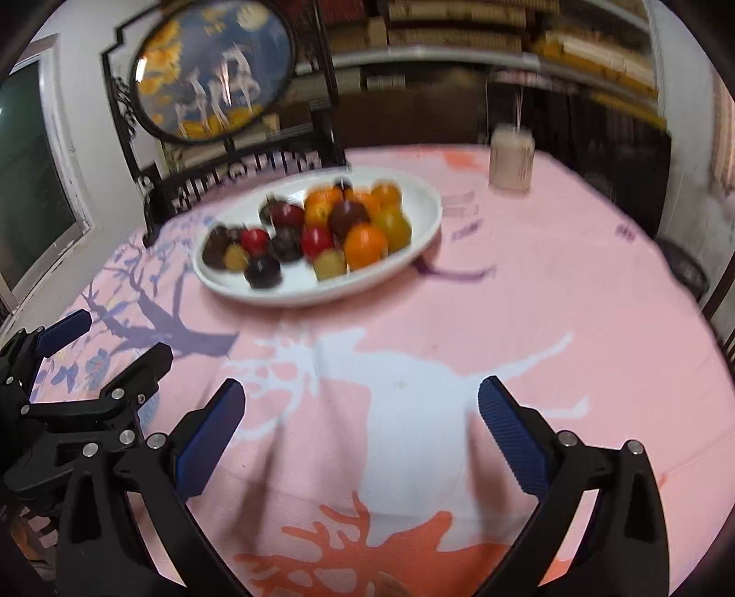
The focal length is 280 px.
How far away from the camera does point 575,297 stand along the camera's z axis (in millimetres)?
182

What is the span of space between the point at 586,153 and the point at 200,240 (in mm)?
2515

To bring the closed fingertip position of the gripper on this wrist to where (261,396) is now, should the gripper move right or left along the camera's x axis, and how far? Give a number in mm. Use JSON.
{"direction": "left", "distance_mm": 66}

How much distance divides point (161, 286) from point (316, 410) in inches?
10.28

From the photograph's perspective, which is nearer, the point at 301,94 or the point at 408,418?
the point at 408,418

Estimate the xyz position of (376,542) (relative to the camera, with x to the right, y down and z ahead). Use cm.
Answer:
(0.6, 11.2, 9.4)

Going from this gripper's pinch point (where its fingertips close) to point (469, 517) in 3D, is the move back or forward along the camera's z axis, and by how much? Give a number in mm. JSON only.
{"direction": "back", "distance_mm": 33}

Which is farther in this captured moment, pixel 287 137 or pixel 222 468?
pixel 287 137

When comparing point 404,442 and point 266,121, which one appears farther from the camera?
point 266,121

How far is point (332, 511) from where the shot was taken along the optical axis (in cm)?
10.9

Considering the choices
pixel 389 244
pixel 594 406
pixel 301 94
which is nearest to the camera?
pixel 594 406

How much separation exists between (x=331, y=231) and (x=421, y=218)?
9.1 cm

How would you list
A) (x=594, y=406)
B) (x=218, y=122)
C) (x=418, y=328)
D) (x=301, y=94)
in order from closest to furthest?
1. (x=594, y=406)
2. (x=418, y=328)
3. (x=218, y=122)
4. (x=301, y=94)

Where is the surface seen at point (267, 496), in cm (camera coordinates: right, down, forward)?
(-5.0, 10.3, 11.5)

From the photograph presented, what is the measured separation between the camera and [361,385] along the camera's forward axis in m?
0.16

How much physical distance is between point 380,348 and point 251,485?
117mm

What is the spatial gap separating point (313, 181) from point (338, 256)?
0.20 meters

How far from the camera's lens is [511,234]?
0.26 metres

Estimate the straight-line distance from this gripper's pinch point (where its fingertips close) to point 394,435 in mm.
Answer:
39

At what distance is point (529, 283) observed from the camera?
203mm

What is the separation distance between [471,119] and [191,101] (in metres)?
0.97

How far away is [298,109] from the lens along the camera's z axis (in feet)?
3.24

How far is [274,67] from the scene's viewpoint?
0.34m

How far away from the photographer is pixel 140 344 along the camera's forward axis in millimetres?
207

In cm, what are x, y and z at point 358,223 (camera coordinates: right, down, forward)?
(-0.5, -6.4, 23.4)

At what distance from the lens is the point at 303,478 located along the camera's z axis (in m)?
0.12

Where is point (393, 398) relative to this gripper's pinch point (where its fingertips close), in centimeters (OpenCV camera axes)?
(1.6, 2.0, 2.4)
